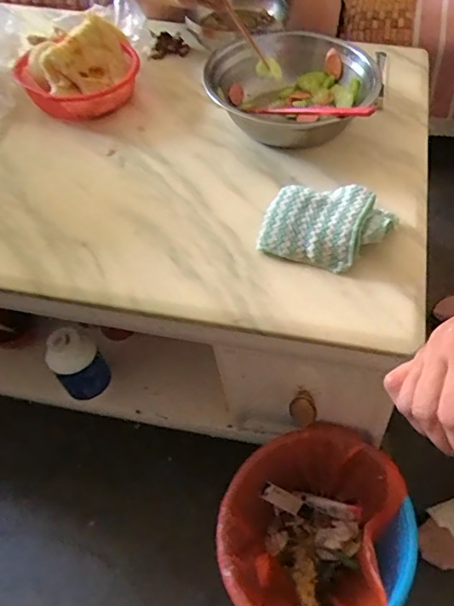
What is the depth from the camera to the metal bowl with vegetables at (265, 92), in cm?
72.5
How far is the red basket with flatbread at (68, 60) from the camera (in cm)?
73.3
